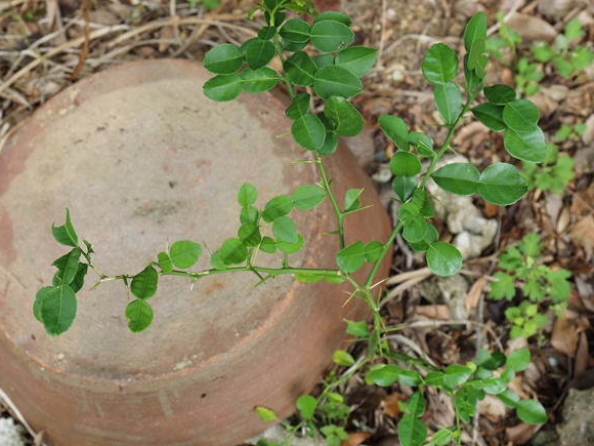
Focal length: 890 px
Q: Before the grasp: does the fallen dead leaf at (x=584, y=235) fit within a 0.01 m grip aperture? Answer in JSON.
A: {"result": false}
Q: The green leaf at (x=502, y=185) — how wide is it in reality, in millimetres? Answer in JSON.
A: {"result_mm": 33}
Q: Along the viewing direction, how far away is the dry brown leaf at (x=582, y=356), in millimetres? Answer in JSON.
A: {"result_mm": 902}
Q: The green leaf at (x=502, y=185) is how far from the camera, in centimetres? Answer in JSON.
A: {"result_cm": 61}
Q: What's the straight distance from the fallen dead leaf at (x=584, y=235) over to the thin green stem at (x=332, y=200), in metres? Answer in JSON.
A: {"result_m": 0.42}
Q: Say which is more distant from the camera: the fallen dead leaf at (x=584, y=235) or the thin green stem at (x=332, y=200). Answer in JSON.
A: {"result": "fallen dead leaf"}
